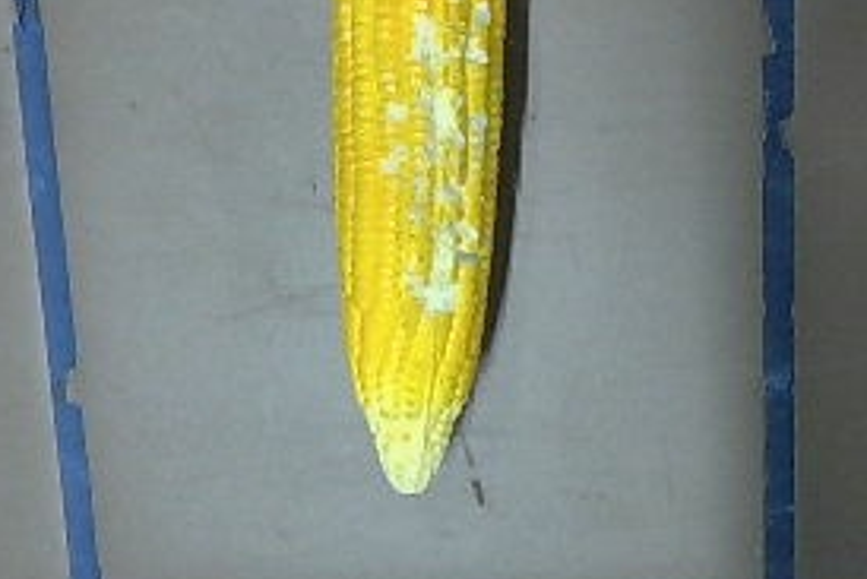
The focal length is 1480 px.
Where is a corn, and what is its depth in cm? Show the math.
Pixel: (419, 229)
Edge pixels: (333, 200), (501, 200)
Size in the image = 501 - 333 = 168 px
Real size ~ 5.0 cm
Distance = focal length * real size / size in the image = 1480 * 5.0 / 168 = 44.0 cm
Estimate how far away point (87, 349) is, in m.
0.50
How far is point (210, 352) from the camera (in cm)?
49.8
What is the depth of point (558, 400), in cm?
49.9
